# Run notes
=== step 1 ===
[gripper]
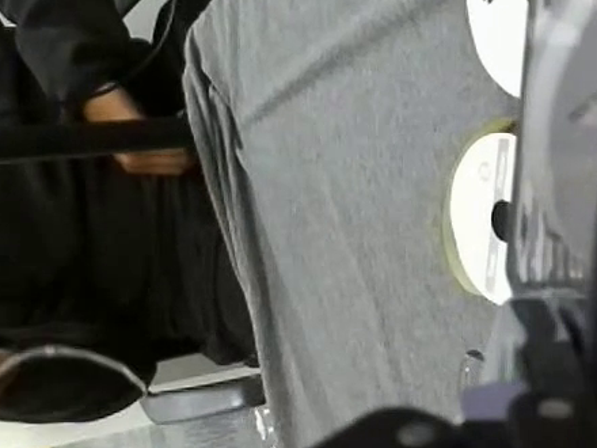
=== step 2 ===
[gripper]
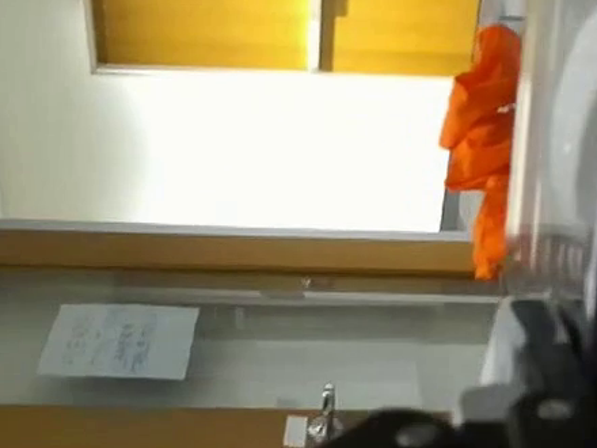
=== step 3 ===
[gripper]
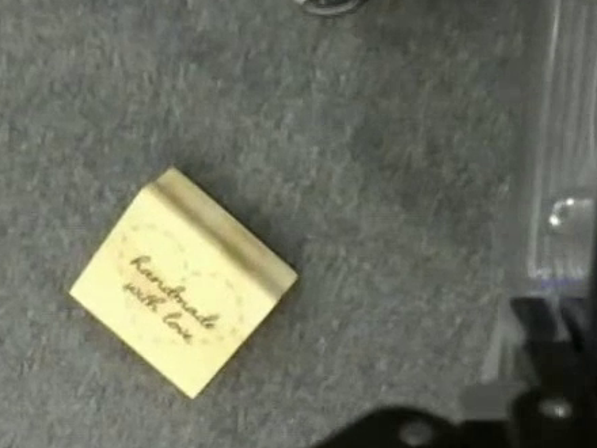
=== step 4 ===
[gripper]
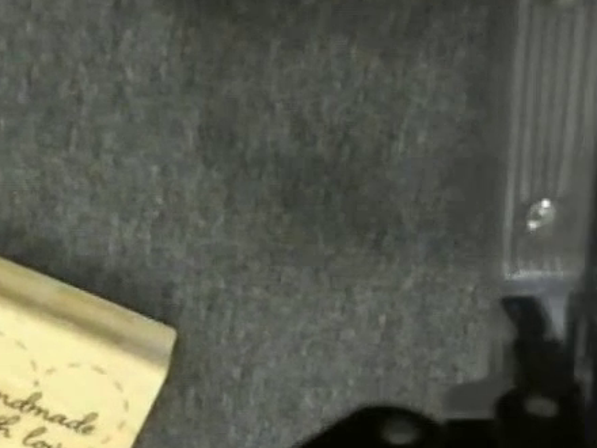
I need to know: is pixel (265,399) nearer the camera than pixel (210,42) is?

No

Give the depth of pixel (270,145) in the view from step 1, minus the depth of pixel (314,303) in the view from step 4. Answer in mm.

464 millimeters

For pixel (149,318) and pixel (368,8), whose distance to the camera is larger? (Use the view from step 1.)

Pixel (149,318)

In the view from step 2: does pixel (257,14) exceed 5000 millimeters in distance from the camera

No

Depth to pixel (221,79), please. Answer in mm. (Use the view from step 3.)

308 millimeters

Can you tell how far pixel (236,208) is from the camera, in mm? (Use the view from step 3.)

323 millimeters

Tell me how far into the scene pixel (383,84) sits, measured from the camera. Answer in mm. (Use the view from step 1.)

581 millimeters

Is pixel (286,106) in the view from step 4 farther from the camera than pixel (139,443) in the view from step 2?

No

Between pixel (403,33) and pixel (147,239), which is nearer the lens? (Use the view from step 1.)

Pixel (403,33)

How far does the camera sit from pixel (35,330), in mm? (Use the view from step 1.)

1155 millimeters

